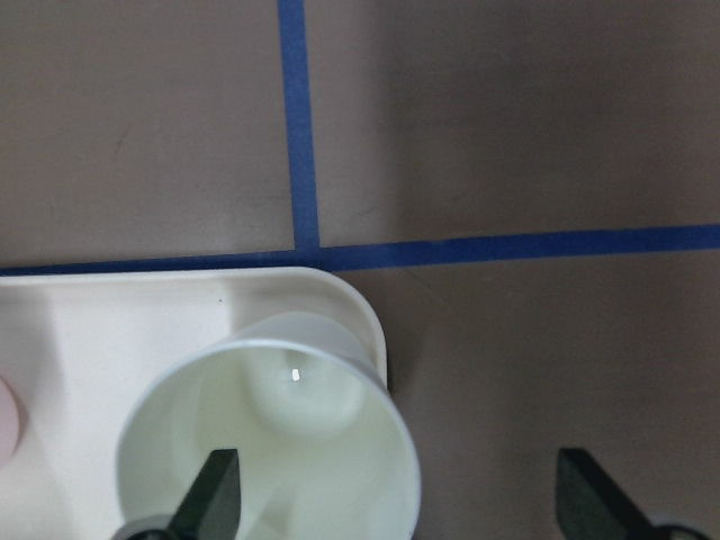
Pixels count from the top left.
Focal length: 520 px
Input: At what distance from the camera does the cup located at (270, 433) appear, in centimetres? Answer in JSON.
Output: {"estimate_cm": 21.6}
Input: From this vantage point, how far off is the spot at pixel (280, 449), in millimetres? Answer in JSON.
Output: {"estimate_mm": 215}
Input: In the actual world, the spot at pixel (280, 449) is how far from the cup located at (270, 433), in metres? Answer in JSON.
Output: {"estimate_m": 0.008}
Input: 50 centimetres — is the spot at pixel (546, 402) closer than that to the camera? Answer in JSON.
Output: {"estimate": true}
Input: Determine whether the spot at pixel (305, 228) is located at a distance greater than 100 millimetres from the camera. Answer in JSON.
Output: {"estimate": true}
